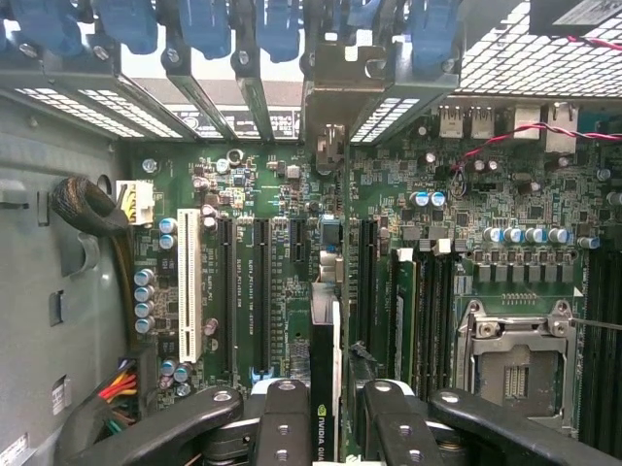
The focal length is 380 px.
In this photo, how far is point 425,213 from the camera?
0.746ft

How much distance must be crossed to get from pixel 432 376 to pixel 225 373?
0.408ft

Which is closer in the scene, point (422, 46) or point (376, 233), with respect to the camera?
point (422, 46)

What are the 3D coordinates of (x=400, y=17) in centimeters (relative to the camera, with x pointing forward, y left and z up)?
(10.6, -2.5, 6.2)

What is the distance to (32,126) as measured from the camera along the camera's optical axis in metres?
0.145

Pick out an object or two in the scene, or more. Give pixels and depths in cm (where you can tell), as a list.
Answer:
- blue latches [209,25]: 9.8 cm
- processor socket [514,364]: 23.4 cm
- gpu [326,319]

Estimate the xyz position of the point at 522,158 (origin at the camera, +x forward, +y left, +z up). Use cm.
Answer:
(22.5, -12.6, 4.7)

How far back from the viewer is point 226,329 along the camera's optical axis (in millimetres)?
224

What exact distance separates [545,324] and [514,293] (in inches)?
1.07

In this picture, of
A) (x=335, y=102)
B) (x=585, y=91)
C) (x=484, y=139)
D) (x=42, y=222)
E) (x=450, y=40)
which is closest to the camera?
(x=450, y=40)

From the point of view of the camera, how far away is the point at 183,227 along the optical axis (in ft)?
0.689

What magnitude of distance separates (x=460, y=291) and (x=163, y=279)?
0.579 ft

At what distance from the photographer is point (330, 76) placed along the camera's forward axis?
112 millimetres

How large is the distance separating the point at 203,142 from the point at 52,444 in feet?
0.527

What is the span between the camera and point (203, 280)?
0.223 meters

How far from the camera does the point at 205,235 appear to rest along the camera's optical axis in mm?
221

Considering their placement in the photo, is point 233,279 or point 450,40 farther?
point 233,279

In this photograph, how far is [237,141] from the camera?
22.0cm
